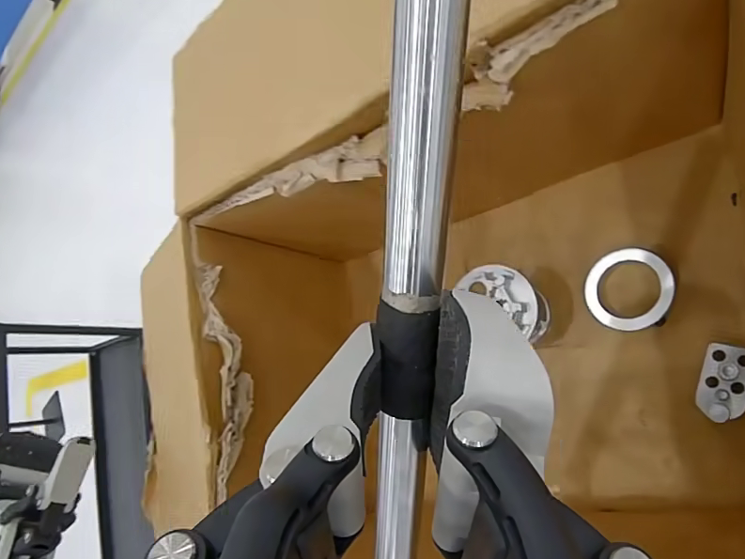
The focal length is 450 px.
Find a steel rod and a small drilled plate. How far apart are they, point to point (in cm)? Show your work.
Steel rod: at (432, 73), depth ~ 9.6 cm
Small drilled plate: at (725, 381), depth ~ 24.2 cm
Difference across the image ~ 19.3 cm
Depth difference = 24.2 - 9.6 = 14.6 cm
Distance = sqrt(difference across the image**2 + depth difference**2) = sqrt(19.3**2 + 14.6**2) = 24.2 cm
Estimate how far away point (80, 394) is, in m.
2.216
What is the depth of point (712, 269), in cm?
25.8
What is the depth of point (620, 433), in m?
0.282
